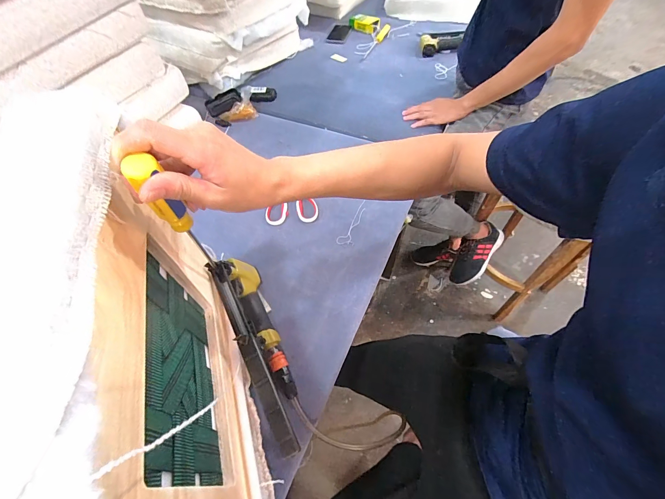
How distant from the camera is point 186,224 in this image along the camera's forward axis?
0.335 meters

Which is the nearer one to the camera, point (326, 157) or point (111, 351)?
point (111, 351)

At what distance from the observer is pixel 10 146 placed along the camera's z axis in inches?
23.42

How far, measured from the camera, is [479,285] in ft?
4.944

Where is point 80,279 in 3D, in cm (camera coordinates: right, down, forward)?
(-15.5, 1.8, 19.2)

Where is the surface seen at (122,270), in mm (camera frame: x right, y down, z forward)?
(-170, 17, 251)

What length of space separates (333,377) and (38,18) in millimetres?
823

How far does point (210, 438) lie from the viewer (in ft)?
1.223

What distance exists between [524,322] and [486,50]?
1.187 metres

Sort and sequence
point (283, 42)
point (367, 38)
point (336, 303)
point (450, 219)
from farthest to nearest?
point (367, 38) → point (283, 42) → point (450, 219) → point (336, 303)

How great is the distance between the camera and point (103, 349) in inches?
7.90

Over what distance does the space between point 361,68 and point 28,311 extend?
124.4cm

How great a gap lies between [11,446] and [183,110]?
970 mm

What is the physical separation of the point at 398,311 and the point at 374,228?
0.865 meters

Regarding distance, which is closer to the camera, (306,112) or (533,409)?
(533,409)

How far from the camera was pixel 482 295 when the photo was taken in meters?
1.501

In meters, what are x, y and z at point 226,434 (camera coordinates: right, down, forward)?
(-0.138, 0.241, 0.406)

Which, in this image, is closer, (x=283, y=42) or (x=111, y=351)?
(x=111, y=351)

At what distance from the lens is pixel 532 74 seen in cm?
70.5

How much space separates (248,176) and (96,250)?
0.133 meters

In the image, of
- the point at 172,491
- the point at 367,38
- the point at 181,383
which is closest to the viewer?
the point at 172,491

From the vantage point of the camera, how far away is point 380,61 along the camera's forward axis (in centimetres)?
118.3

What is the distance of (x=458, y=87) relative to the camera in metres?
0.951
